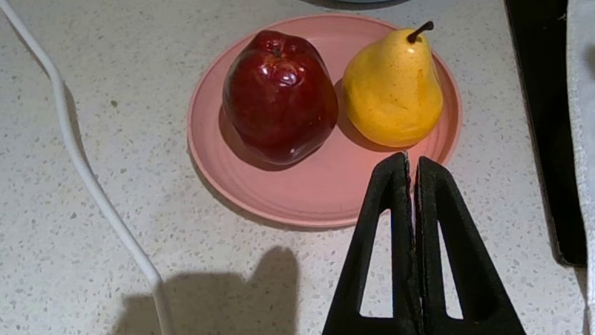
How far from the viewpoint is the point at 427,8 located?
45.2 cm

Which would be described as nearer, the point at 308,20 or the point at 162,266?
the point at 162,266

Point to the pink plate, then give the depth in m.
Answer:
(298, 196), 0.344 m

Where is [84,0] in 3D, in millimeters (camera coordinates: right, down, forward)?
(-200, -159, 493)

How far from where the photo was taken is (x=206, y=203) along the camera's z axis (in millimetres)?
353

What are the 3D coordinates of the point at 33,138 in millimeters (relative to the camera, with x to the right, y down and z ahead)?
(-204, -22, 402)

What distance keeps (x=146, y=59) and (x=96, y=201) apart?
142 mm

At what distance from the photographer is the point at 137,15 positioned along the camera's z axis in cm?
47.6

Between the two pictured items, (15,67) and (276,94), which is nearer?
(276,94)

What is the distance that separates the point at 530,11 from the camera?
0.43 m

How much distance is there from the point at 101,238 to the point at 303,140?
156 mm

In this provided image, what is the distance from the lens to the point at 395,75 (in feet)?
0.99

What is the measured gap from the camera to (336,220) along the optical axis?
0.32m

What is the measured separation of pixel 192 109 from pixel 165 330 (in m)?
0.16

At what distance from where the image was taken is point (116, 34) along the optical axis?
46.3cm

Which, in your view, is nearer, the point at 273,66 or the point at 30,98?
the point at 273,66

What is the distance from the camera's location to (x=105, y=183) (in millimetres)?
372
